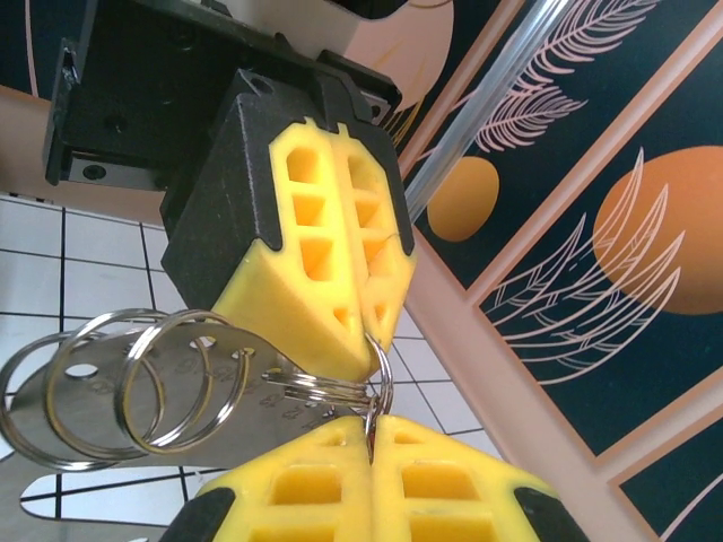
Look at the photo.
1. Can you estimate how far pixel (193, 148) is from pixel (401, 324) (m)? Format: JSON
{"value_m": 0.759}
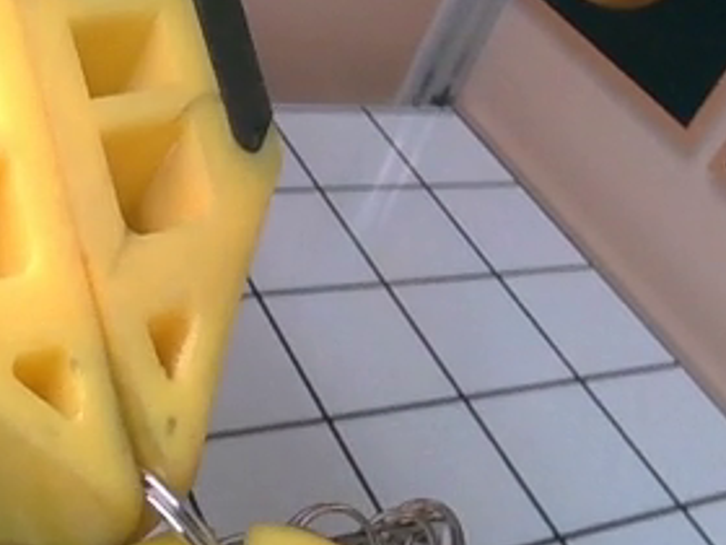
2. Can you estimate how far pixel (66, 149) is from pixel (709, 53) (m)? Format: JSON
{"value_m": 0.761}
